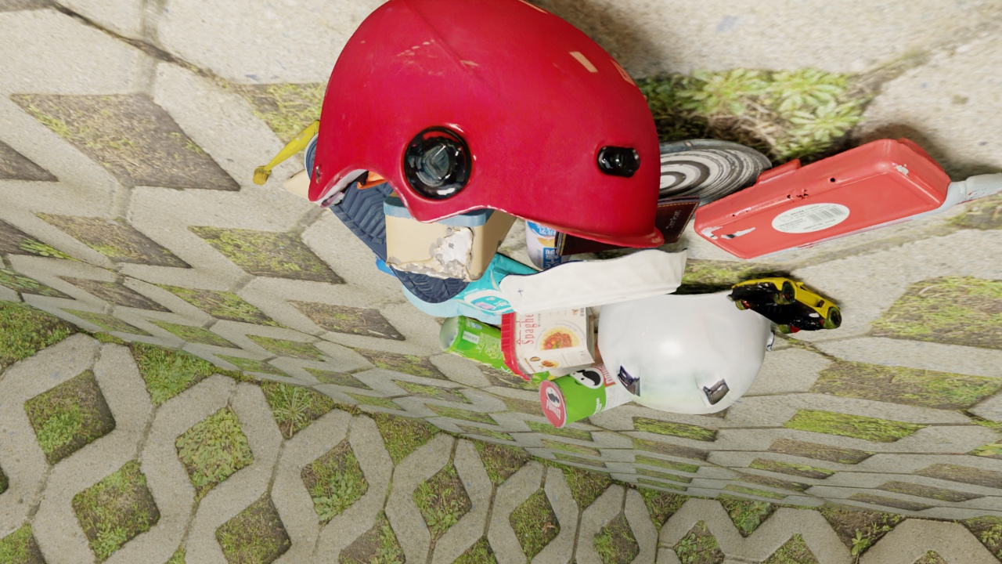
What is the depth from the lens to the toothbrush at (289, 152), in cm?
77.4
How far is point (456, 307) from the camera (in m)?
1.07
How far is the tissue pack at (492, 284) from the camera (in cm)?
98.0
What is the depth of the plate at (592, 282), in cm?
78.4
